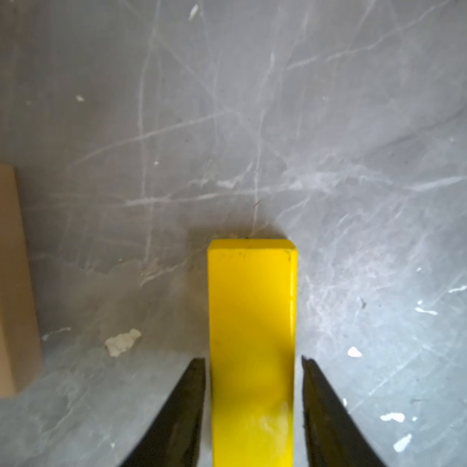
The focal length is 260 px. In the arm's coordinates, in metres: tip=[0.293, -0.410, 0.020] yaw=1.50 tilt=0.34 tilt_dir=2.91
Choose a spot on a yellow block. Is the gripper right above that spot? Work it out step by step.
Yellow block: at (251, 303)
Where the gripper would land: (248, 374)
Error right in the picture ≈ 0.001 m
Error up in the picture ≈ 0.028 m
Picture right, in the arm's axes = (cos(yaw), sin(yaw)) = (cos(1.50), sin(1.50)) = (0.071, 0.997)
Picture up, in the arm's axes = (-sin(yaw), cos(yaw)) = (-0.997, 0.071)
Move = error right * picture right + error up * picture up = 0.001 * (0.071, 0.997) + 0.028 * (-0.997, 0.071) = (-0.028, 0.003) m
New position = tip + move = (0.293, -0.410) + (-0.028, 0.003) = (0.265, -0.407) m
Length of the move = sqrt((-0.028)^2 + 0.003^2) = 0.028 m
Lined up (within 0.02 m)? 0.028 >= 0.02, so no
